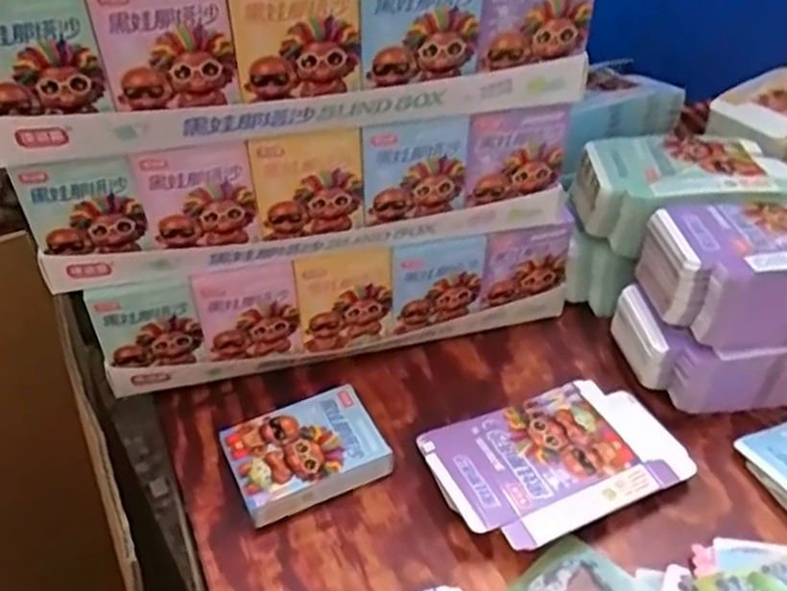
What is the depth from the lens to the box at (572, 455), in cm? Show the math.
Edges: (449, 506), (651, 413)
Physical size across the line of sight ≈ 14.1 cm
Size in pixels = √((651 - 449)² + (506 - 413)²) = 222 px
Focal length ≈ 760 px
Distance from the camera = focal length × physical size / size in pixels = 760 × 14.1 / 222 = 48.3 cm
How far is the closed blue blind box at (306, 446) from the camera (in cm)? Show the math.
Edges: (236, 482), (376, 426)
Physical size across the line of sight ≈ 9.7 cm
Size in pixels = √((376 - 236)² + (482 - 426)²) = 151 px
Distance from the camera = focal length × physical size / size in pixels = 760 × 9.7 / 151 = 48.8 cm
